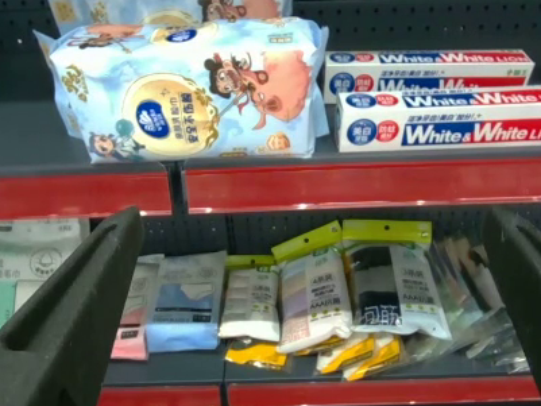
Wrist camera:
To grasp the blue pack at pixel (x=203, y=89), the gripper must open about 0.106 m.
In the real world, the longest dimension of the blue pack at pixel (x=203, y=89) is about 0.205 m.
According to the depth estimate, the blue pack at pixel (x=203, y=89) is 0.356 m from the camera.
